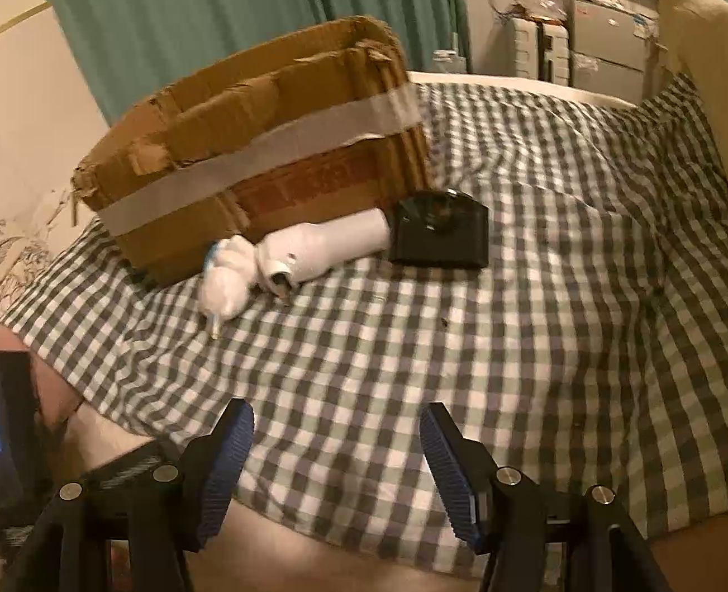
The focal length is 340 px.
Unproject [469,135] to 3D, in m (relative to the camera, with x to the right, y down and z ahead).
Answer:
(0.115, -0.174, 0.333)

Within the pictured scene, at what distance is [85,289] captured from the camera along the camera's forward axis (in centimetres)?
23.5

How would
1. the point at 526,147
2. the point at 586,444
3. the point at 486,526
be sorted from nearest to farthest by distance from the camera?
the point at 486,526 → the point at 586,444 → the point at 526,147

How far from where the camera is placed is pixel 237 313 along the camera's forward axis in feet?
0.802

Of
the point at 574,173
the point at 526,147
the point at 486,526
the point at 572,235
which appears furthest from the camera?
the point at 526,147

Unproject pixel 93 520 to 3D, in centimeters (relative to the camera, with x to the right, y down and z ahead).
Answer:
(-6.2, 5.1, 4.8)

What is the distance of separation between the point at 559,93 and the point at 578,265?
374 millimetres

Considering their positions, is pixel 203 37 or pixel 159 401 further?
pixel 203 37

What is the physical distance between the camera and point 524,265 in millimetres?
234

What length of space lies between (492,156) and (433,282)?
0.161m

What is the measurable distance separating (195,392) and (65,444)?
164mm

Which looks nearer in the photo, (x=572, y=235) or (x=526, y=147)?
(x=572, y=235)

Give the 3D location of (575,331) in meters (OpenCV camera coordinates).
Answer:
(0.133, 0.020, 0.186)

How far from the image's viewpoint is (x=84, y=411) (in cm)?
22.2

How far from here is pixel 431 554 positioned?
130mm

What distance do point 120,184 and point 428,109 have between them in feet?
1.131

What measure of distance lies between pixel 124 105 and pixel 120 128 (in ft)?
2.725

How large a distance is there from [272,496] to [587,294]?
0.236 metres

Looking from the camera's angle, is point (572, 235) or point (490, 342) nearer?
point (490, 342)

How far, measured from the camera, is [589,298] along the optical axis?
0.654 ft

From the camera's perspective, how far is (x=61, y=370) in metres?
0.198

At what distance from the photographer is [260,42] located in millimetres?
1246

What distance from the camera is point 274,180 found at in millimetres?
228
